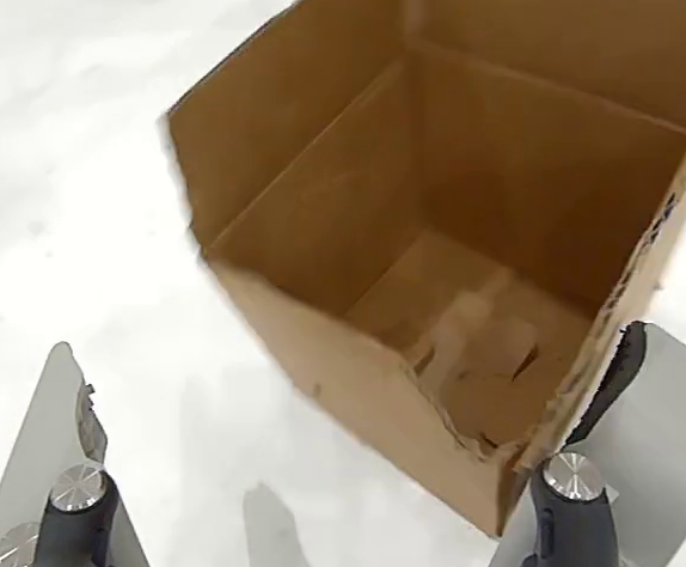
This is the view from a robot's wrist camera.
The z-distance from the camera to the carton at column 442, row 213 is 20.2 cm.
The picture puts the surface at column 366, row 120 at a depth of 16.6 cm.
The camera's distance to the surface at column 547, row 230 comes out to 17.8 cm.
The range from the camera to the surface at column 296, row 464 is 18.4 cm.
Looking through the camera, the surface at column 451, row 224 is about 20.4 cm away.
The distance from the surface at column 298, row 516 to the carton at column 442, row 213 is 11.1 cm.
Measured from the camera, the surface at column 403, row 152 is 18.3 cm away.
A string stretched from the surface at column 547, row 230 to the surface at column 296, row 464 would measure 10.9 cm.
